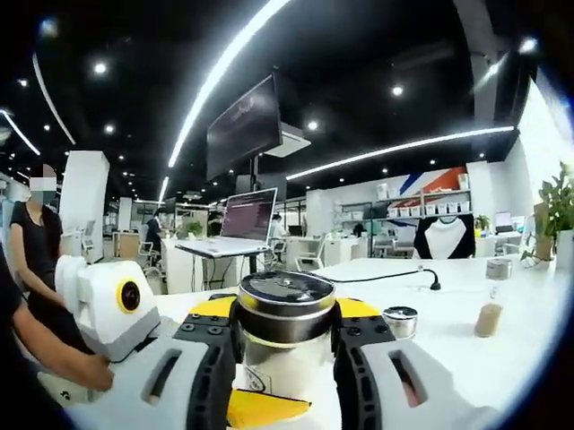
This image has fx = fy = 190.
The metal lid seen at column 399, row 321 has a depth from the camera of fourteen centimetres.
Relative to the camera, the surface at column 409, row 313 sits at a depth of fifteen centimetres.
The front-to-back separation from the open laptop seen at column 244, row 221 back to the surface at column 381, row 76 is one hundred two centimetres.
The surface at column 279, row 64 is at a depth of one hundred ninety centimetres.
The depth at the surface at column 331, row 186 is five hundred seventy-three centimetres.
Relative to the camera, the surface at column 173, row 255 sits at a depth of one hundred sixty-four centimetres.
The surface at column 364, row 216 appears at a camera distance of three hundred eighty-two centimetres.
The segment joining the open laptop seen at column 244, row 221 and the metal lid seen at column 399, row 321 has a length of seventy-seven centimetres.
